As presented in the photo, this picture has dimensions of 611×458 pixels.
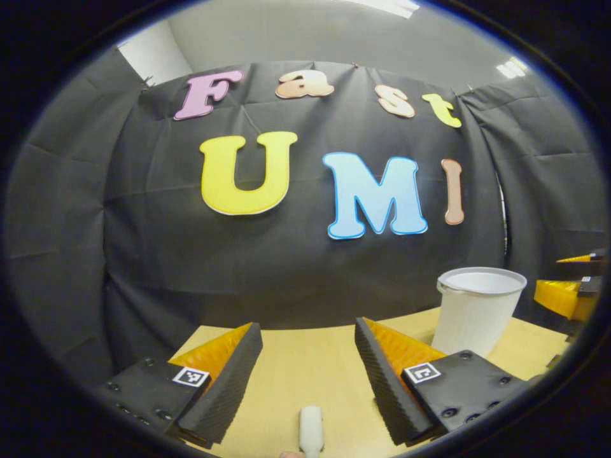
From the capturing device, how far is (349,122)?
68.3 cm

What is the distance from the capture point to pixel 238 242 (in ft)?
2.049

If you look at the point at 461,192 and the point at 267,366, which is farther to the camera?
the point at 461,192

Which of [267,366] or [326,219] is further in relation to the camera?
[326,219]

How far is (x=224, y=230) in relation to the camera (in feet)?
2.038

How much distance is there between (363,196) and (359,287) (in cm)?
35.6

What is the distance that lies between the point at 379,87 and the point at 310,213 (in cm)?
80.8

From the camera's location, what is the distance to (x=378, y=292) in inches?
26.30

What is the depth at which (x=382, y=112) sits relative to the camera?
702 mm

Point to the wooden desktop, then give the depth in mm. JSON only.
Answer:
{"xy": [318, 366], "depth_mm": 420}

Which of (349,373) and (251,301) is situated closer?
(349,373)

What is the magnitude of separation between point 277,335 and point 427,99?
4.693 ft

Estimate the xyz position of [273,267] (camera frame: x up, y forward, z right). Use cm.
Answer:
(-13.9, 63.3, -10.3)

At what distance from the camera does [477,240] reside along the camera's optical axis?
0.714 m

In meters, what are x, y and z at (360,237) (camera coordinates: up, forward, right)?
(-0.032, 0.665, 0.185)

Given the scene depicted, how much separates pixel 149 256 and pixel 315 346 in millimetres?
679

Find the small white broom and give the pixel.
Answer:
(310, 430)

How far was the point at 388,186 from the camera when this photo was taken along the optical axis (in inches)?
26.77

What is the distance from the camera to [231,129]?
642mm
